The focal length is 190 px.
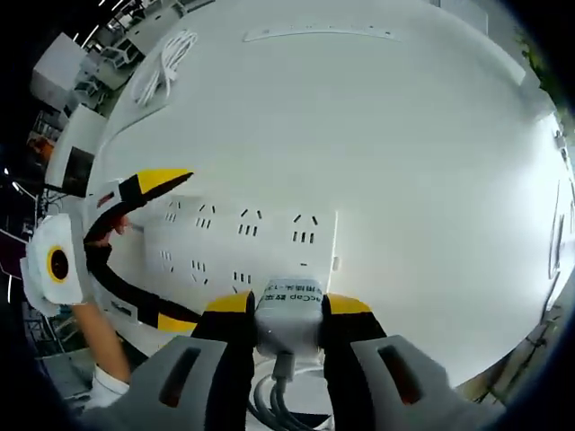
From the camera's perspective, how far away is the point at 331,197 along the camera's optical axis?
173 mm

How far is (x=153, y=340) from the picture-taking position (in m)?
0.19

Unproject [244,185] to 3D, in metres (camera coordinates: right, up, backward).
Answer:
(-0.044, 0.029, -0.190)

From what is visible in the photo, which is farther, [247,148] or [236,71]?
[236,71]

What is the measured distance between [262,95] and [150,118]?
22.5cm

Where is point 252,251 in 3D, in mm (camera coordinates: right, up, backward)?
(-29, -31, -151)

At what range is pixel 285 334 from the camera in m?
0.08

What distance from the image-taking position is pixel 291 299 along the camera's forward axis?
3.79 inches

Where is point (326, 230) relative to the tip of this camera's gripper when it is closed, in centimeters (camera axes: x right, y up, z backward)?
(1.9, 4.2, -1.8)

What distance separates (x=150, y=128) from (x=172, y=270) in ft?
0.82

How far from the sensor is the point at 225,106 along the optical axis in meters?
0.21

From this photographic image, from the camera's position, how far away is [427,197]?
0.508ft

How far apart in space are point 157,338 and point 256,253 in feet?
0.76

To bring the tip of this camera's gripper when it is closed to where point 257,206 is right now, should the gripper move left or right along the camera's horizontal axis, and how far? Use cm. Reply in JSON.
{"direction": "left", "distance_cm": 3.7}

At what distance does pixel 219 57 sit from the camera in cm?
24.1

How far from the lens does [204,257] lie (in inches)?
6.23

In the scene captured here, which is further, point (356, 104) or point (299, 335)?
point (356, 104)

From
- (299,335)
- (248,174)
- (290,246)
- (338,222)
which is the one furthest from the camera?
(248,174)

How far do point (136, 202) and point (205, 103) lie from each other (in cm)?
17.9

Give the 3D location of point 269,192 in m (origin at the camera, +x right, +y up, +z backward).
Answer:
(-0.017, 0.020, -0.184)

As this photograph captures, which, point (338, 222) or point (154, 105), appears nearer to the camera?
point (338, 222)

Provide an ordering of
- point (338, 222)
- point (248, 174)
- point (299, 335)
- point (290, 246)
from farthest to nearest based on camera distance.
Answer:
point (248, 174)
point (338, 222)
point (290, 246)
point (299, 335)

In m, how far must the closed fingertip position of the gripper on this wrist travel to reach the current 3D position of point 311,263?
0.02

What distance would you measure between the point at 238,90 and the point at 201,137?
0.08m

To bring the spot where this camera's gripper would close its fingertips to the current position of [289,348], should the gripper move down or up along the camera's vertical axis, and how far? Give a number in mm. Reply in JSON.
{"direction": "down", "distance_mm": 18}

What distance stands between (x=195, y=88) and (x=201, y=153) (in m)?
0.14

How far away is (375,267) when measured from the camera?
0.16 meters
